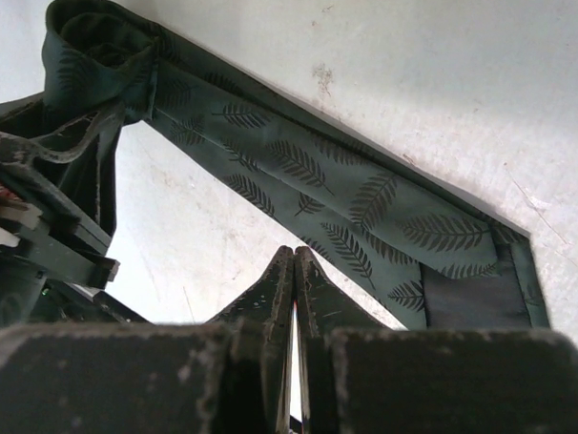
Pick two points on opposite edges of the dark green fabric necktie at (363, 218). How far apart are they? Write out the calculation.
Actual span ~ 26.4 cm
Endpoints: (43, 49), (546, 315)
Span in pixels = sqrt((546 - 43)**2 + (315 - 49)**2) = 569 px
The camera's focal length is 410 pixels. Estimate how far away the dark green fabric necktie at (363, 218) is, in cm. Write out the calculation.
Depth = focal length * actual span / span in pixels = 410 * 26.4 / 569 = 19.0 cm
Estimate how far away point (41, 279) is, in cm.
16.0
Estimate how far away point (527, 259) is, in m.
0.178
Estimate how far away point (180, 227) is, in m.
0.300
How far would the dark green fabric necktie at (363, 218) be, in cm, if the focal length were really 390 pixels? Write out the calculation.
Depth = focal length * actual span / span in pixels = 390 * 26.4 / 569 = 18.1 cm
